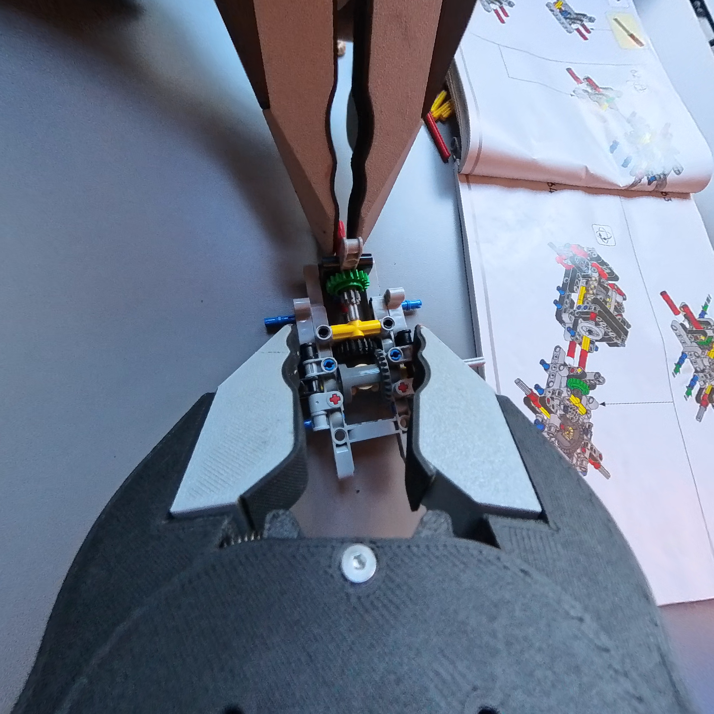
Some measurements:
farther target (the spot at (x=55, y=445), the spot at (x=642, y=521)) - The spot at (x=642, y=521)
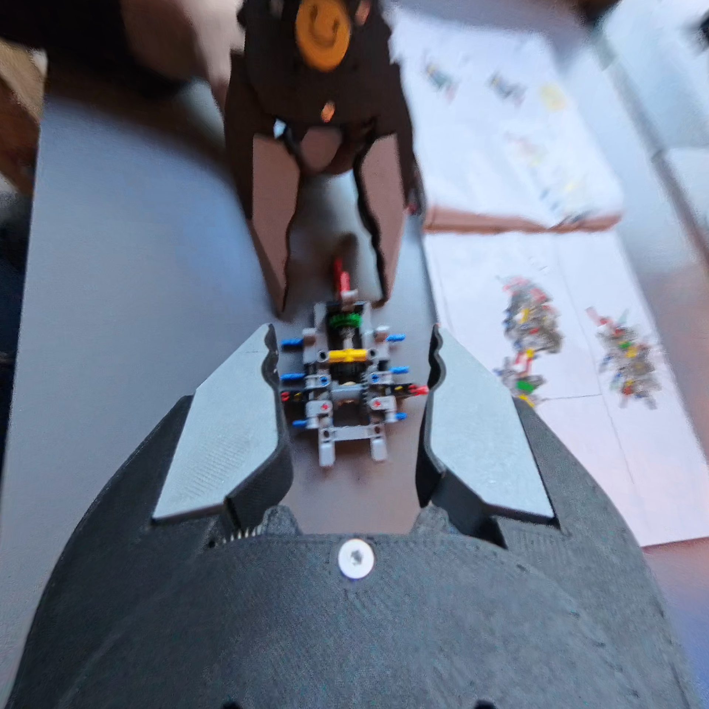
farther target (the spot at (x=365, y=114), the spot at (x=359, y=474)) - The spot at (x=359, y=474)
